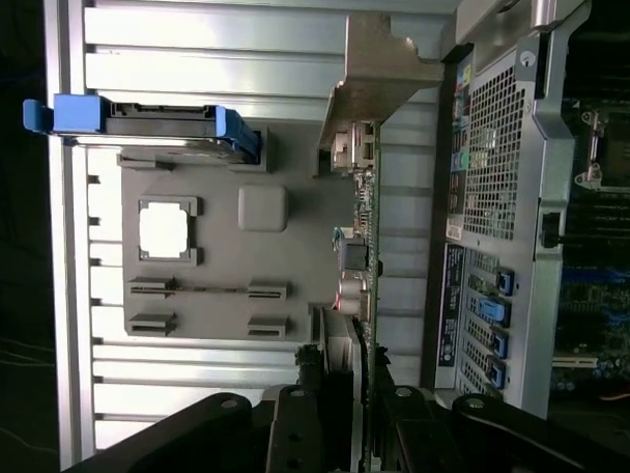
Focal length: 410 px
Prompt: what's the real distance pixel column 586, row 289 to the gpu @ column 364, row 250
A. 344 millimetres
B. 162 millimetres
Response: A. 344 millimetres

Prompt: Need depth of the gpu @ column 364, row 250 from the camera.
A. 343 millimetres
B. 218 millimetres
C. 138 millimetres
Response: C. 138 millimetres

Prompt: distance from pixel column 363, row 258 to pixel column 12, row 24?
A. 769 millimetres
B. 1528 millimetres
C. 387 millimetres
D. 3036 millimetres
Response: B. 1528 millimetres

